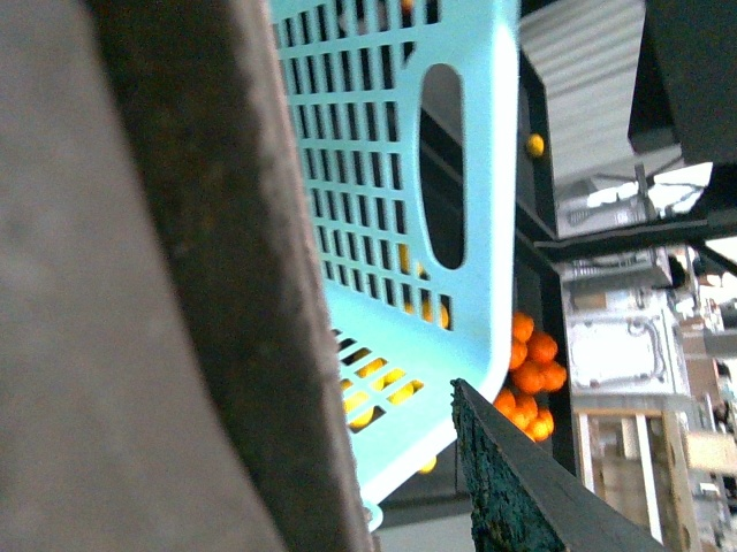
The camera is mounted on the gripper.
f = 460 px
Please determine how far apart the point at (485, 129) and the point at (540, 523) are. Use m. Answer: It's about 0.189 m.
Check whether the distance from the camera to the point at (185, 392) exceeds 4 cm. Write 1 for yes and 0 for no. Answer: 1
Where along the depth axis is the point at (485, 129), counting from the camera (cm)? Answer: Roughly 21.6 cm.
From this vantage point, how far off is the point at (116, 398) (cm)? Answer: 6.0 cm from the camera.
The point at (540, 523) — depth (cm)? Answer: It's about 6.2 cm away.
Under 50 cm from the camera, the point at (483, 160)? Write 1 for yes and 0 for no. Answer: 1
